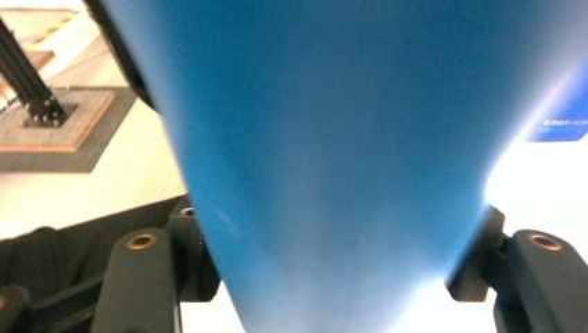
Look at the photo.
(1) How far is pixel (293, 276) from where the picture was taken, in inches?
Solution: 3 inches
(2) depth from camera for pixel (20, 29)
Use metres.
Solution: 2.06 metres
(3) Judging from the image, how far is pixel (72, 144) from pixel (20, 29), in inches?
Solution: 61 inches
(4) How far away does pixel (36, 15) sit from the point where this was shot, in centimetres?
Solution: 224 centimetres
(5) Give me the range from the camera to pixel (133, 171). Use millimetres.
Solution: 1153 millimetres
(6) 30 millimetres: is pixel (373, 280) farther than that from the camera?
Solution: yep
